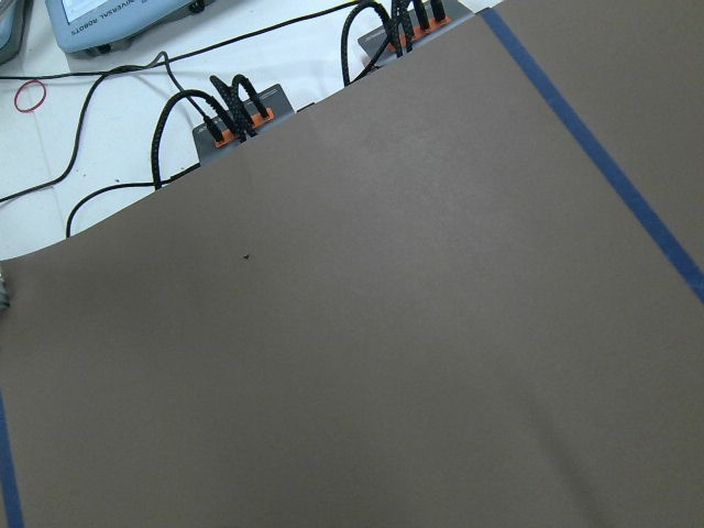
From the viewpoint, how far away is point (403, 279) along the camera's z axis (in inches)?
11.73

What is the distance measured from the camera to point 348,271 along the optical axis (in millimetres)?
307

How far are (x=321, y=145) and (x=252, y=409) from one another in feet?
0.57

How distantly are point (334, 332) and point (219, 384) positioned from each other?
0.245 feet

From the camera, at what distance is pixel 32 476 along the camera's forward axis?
30.2 cm

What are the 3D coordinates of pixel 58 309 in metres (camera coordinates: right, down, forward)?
(-0.195, 0.031, 0.337)

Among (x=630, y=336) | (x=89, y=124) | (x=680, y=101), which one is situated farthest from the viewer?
(x=89, y=124)

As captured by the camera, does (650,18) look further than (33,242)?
No

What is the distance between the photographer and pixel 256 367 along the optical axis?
11.71 inches

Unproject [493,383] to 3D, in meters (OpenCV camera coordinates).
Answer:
(0.074, 0.064, 0.270)

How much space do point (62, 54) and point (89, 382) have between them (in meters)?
0.43

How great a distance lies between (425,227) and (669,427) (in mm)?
161

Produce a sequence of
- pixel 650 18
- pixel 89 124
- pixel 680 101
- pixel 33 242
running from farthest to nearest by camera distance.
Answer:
pixel 89 124, pixel 33 242, pixel 650 18, pixel 680 101

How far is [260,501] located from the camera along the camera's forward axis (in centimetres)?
27.2

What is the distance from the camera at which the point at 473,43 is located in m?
0.34

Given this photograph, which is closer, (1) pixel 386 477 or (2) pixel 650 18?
(1) pixel 386 477

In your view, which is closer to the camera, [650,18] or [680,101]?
[680,101]

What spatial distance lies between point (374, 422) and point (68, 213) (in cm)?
38.9

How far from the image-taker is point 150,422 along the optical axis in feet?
0.98

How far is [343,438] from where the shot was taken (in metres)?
0.27

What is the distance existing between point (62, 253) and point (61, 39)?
32.0 cm

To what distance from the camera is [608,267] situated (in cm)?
27.7

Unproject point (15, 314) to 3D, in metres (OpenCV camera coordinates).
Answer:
(-0.227, 0.035, 0.341)
